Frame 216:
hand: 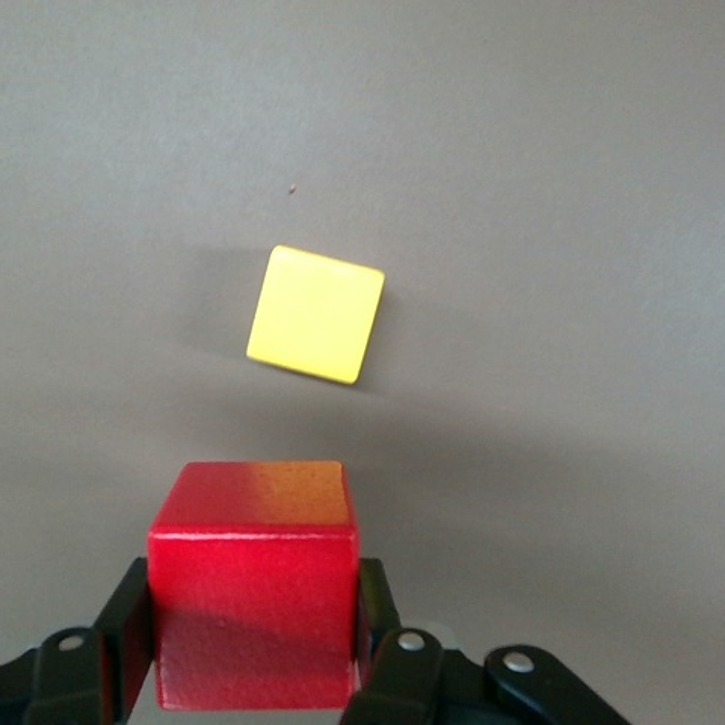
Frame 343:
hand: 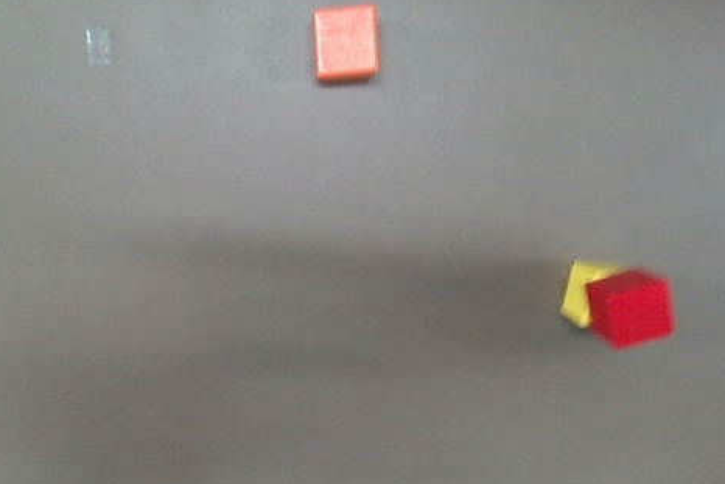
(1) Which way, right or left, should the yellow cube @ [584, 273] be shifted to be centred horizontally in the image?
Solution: left
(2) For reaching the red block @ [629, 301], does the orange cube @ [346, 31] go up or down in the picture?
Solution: down
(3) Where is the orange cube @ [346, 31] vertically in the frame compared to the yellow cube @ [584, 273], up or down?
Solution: up
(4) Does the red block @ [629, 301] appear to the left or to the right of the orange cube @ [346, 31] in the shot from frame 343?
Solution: right
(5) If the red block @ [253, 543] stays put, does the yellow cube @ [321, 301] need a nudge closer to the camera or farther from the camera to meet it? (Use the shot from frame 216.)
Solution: closer
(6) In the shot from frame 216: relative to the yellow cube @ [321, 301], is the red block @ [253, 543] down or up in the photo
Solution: down
